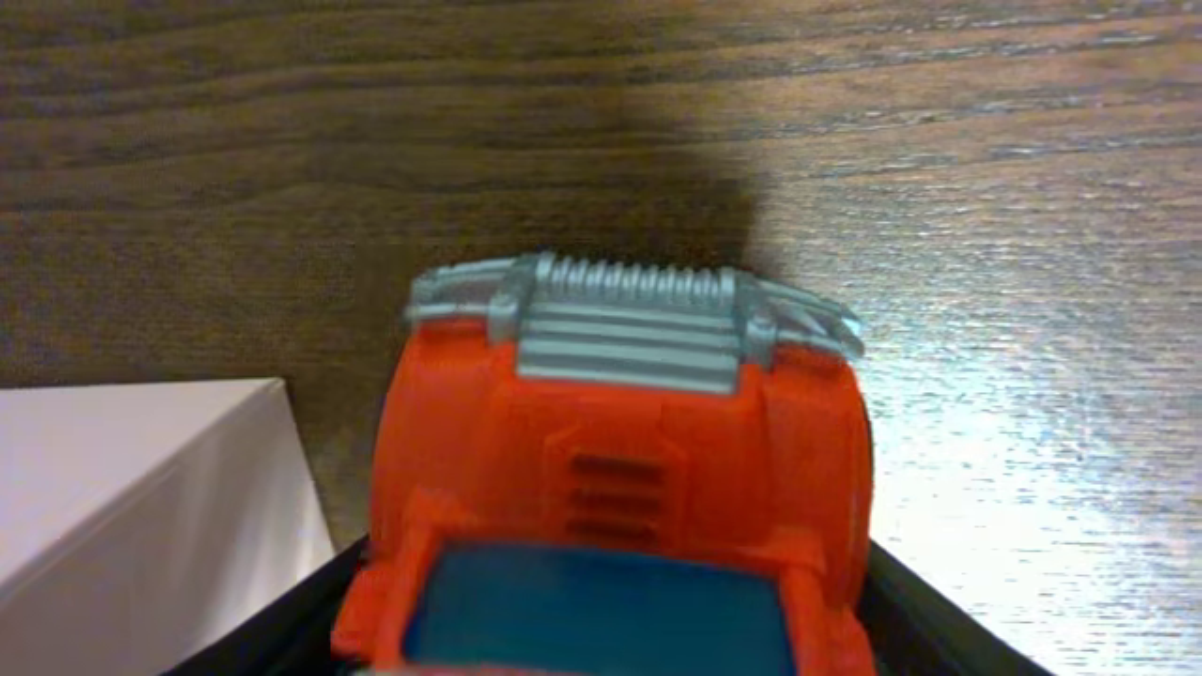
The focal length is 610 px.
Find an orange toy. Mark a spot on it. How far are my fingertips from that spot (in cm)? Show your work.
Where the fingertips would meet: pixel (594, 559), depth ≈ 9.5 cm
Orange toy: pixel (607, 423), depth ≈ 5.8 cm
Ahead = object depth - fingertip depth = 5.8 - 9.5 = -3.7 cm
Right of the fingertips ≈ 0.1 cm
Down from the fingertips ≈ -2.7 cm
Distance = √(ahead² + right² + down²) = √((-3.7)² + 0.1² + (-2.7)²) = 4.6 cm
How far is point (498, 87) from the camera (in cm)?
8.9
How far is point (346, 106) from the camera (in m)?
0.091
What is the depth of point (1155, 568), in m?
0.109
